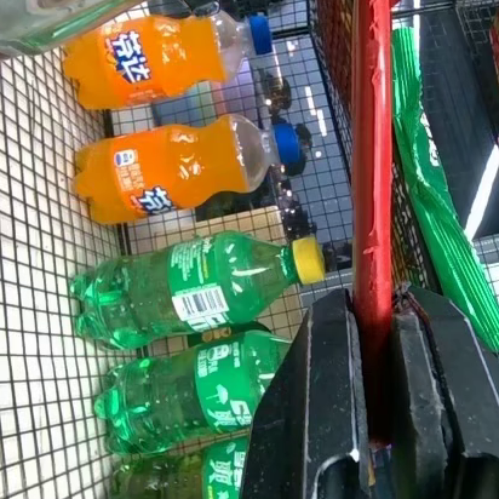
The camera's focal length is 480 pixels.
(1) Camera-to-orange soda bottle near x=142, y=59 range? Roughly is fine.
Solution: 35 centimeters
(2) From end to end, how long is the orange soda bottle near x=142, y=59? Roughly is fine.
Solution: 16 centimeters
